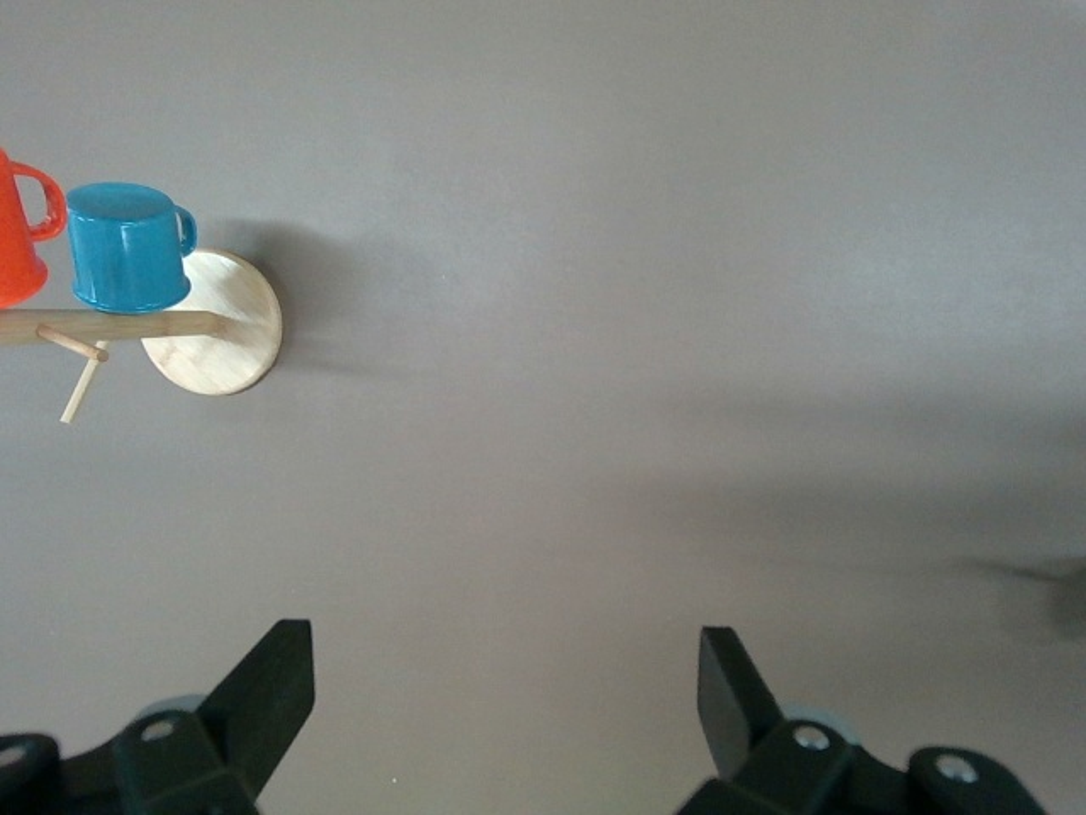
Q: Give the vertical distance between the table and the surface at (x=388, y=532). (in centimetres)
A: Around 0.0 centimetres.
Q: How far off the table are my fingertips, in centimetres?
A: Around 43.5 centimetres.
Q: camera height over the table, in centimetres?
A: Around 58.7 centimetres.
